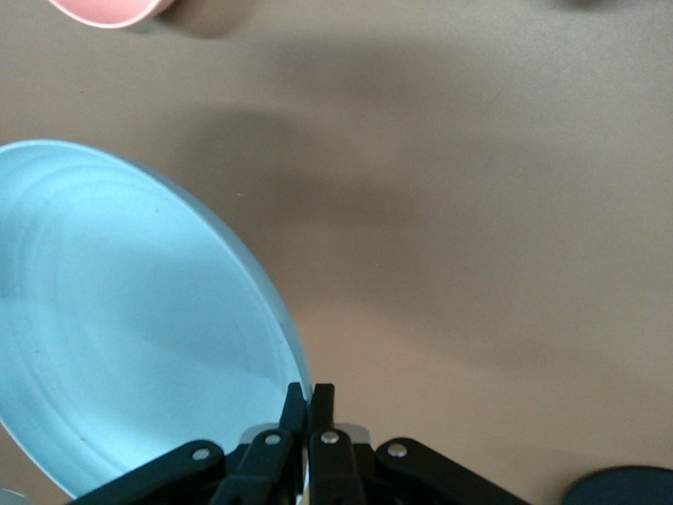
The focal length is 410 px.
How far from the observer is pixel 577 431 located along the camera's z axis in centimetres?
40.9

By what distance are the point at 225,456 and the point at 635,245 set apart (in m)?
0.336

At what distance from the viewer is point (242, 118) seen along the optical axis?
349 millimetres

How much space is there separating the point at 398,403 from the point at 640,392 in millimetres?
231

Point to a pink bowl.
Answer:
(111,12)

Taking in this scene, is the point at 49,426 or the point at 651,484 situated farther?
the point at 651,484

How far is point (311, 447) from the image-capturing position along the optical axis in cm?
11.2

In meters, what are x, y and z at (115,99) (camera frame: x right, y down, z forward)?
(-0.207, -0.143, 0.373)

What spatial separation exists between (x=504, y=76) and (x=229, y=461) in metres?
0.292

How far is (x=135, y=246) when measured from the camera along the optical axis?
17.0 centimetres

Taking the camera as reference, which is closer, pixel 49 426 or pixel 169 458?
pixel 169 458

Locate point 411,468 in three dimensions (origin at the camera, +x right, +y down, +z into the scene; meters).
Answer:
(0.018, 0.053, 0.101)

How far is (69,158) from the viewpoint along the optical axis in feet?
0.505

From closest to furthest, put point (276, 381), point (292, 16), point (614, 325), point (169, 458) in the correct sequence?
point (169, 458), point (276, 381), point (292, 16), point (614, 325)

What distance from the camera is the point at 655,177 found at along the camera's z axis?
11.40 inches

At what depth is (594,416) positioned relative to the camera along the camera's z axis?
1.295ft

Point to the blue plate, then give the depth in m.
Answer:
[116, 316], 0.192 m

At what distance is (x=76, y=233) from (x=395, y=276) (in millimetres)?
266

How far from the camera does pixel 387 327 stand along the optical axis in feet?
1.344
